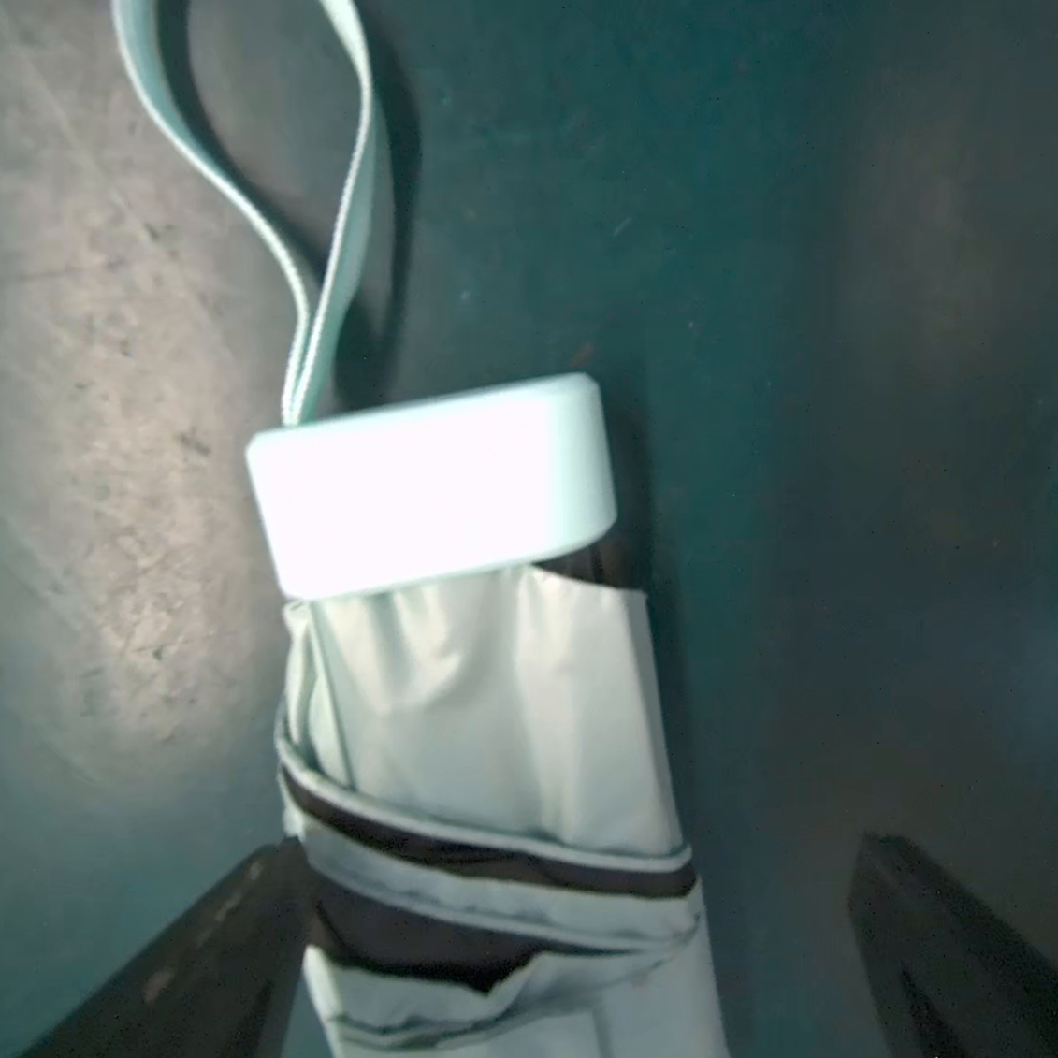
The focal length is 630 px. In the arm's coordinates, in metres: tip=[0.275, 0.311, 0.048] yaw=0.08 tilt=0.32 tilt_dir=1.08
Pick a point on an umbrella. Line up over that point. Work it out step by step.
Umbrella: pixel (507, 961)
Going straight down, the gripper lands at: (568, 864)
Gap right in the image ~ -0.010 m
Gap up in the image ~ -0.014 m
Image right, in the arm's axes = (cos(yaw), sin(yaw)) = (cos(0.08), sin(0.08)) = (0.997, 0.080)
Image up, in the arm's axes = (-sin(yaw), cos(yaw)) = (-0.080, 0.997)
Move = gap right * image right + gap up * image up = -0.010 * (0.997, 0.080) + (-0.014) * (-0.080, 0.997) = (-0.009, -0.015) m
Target = tip + move = (0.275, 0.311) + (-0.009, -0.015) = (0.266, 0.296) m
Length of the move = sqrt((-0.009)**2 + (-0.015)**2) = 0.017 m
Already lined up (within 0.02 m)? 0.017 < 0.02, so yes
